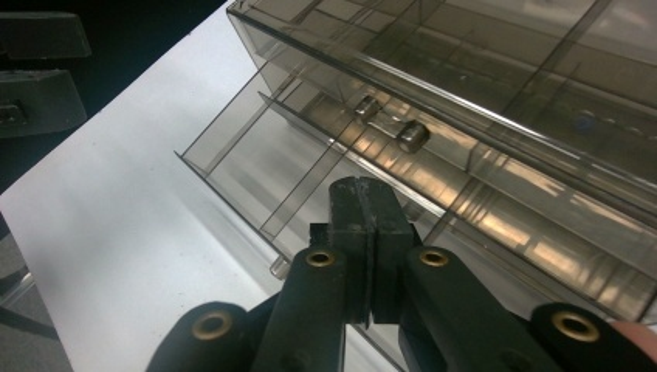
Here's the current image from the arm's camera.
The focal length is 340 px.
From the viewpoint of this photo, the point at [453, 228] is 18.8 centimetres away.
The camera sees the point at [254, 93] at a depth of 21.8 centimetres.
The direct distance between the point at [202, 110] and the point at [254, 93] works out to 10.9 centimetres.
